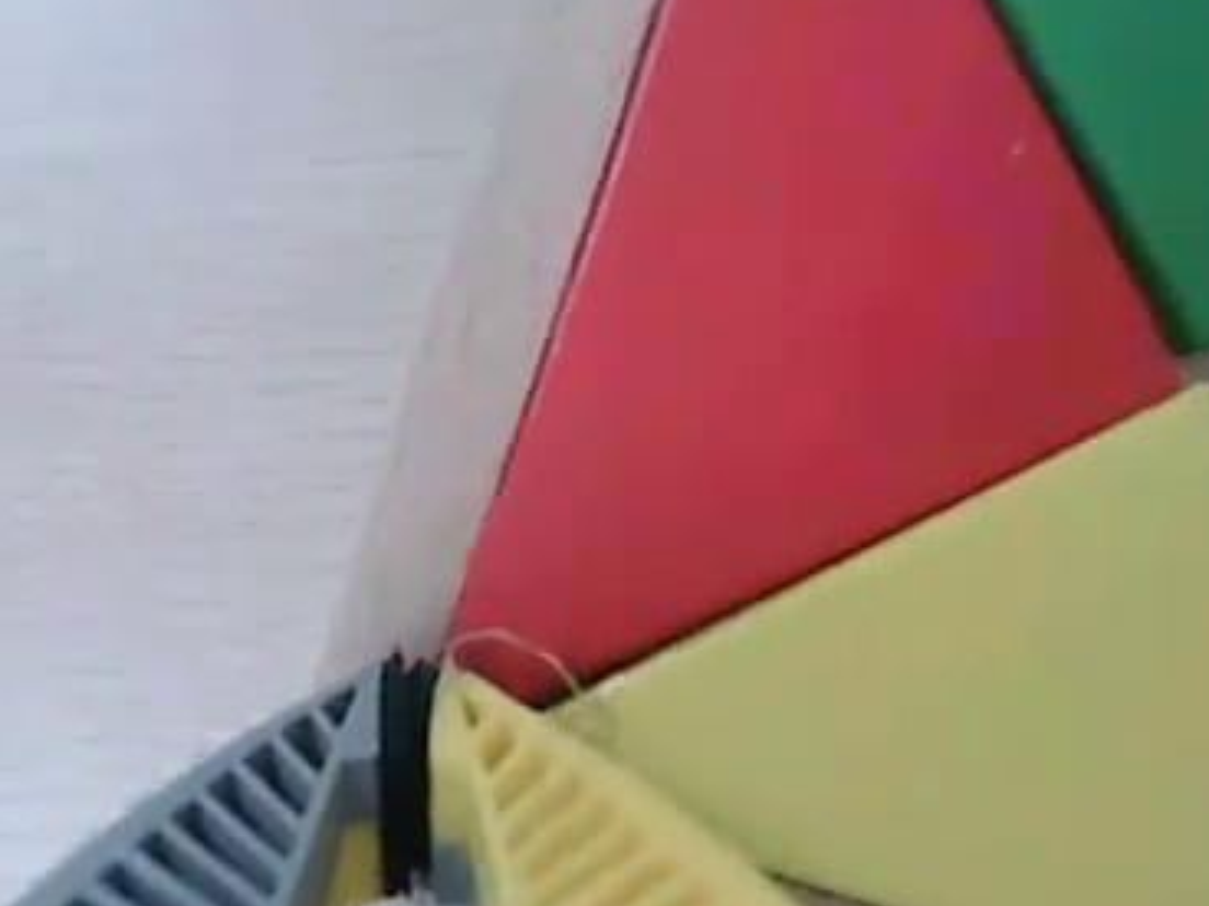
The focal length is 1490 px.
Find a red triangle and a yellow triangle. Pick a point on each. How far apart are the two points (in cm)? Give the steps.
Red triangle: at (816, 300), depth ~ 13.9 cm
Yellow triangle: at (1046, 759), depth ~ 13.1 cm
Difference across the image ~ 4.5 cm
Depth difference = 13.9 - 13.1 = 0.8 cm
Straight-line distance = sqrt(difference across the image**2 + depth difference**2) = sqrt(4.5**2 + 0.8**2) = 4.6 cm
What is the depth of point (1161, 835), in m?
0.131
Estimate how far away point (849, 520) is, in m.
0.137
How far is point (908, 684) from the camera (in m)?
0.133
